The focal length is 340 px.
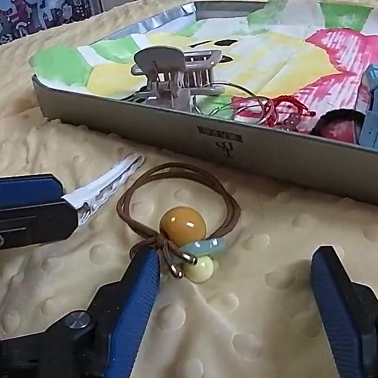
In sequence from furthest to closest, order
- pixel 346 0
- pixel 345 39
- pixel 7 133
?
pixel 346 0, pixel 345 39, pixel 7 133

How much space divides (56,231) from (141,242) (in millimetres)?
43

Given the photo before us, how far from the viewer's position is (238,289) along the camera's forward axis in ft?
0.376

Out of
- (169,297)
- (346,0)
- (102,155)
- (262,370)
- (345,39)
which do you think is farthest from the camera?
(346,0)

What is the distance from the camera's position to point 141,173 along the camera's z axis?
0.580 ft

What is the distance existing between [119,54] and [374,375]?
0.328 metres

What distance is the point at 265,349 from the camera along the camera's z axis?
0.319ft

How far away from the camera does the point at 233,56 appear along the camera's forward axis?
0.959 ft

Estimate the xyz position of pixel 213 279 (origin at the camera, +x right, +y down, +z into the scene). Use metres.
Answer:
(0.009, 0.033, 0.122)

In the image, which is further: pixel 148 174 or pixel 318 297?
pixel 148 174

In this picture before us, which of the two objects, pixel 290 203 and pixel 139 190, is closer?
pixel 290 203

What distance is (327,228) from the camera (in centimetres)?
12.9

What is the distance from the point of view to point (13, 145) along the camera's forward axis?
22.0 centimetres

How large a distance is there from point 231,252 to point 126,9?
0.474 m

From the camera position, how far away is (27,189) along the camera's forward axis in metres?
0.158

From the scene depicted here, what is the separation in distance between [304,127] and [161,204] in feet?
0.308

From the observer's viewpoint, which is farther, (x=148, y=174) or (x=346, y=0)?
(x=346, y=0)

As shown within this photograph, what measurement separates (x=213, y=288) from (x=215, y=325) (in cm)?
1.5

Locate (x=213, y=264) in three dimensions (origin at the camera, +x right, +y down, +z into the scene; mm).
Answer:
(9, 29, 127)

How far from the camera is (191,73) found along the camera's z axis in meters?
0.205

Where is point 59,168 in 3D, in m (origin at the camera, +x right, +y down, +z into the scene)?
(-0.076, -0.011, 0.189)

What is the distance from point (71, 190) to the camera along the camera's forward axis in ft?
0.571
